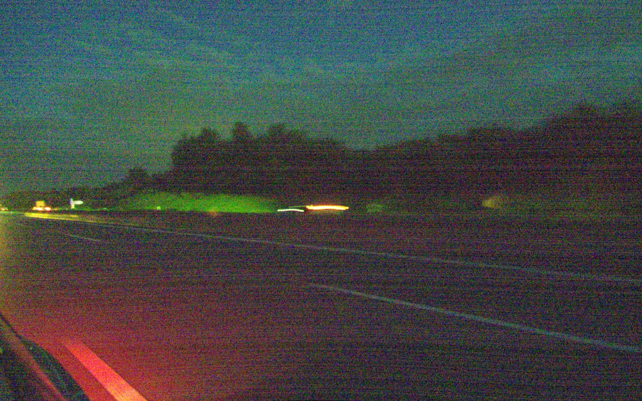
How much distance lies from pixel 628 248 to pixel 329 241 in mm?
7745

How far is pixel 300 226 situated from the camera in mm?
13005

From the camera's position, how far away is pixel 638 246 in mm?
6749

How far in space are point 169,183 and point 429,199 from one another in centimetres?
6075

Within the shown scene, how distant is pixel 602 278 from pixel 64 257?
1308 centimetres

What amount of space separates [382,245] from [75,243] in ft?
40.8

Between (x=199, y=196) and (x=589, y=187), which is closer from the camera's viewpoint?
(x=589, y=187)

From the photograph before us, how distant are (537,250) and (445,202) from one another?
84.1 feet

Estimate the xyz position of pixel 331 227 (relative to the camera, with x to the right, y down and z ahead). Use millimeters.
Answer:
(554, 967, 12035)

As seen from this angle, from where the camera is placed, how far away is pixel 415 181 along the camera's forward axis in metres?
38.6

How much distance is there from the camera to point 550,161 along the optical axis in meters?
30.2

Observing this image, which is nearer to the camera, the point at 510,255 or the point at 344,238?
the point at 510,255

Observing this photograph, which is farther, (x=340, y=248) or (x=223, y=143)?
(x=223, y=143)

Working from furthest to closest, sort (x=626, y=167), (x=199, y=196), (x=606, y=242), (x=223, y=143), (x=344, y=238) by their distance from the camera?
(x=199, y=196), (x=223, y=143), (x=626, y=167), (x=344, y=238), (x=606, y=242)

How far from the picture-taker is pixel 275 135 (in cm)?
5190

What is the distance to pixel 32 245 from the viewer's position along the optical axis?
513 inches

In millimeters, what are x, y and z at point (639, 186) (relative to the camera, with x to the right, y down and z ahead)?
(23535, -915, 24308)

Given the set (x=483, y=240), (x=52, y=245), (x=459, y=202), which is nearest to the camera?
(x=483, y=240)

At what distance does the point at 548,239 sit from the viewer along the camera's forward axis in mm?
7715

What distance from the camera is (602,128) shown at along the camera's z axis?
24943 millimetres

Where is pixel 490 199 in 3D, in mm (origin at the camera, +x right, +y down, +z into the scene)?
(15611, 57, 29944)

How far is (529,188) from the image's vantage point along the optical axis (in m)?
29.2

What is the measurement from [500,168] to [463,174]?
316 cm
